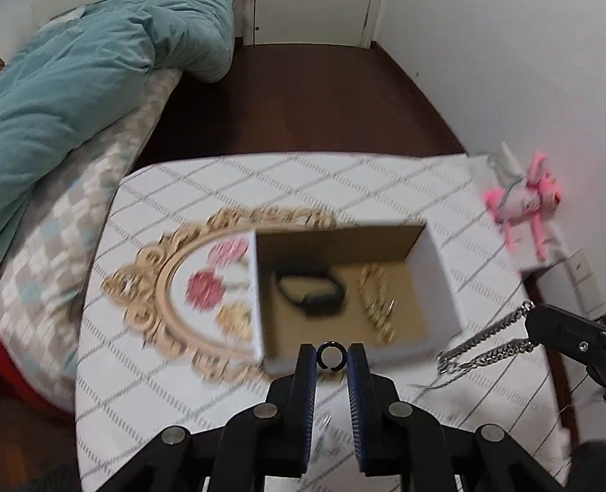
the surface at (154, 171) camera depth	41 cm
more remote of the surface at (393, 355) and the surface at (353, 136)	the surface at (353, 136)
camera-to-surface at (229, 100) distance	131 cm
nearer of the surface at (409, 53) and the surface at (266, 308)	the surface at (266, 308)
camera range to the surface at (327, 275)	31 cm
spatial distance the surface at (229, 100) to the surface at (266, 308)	131 cm
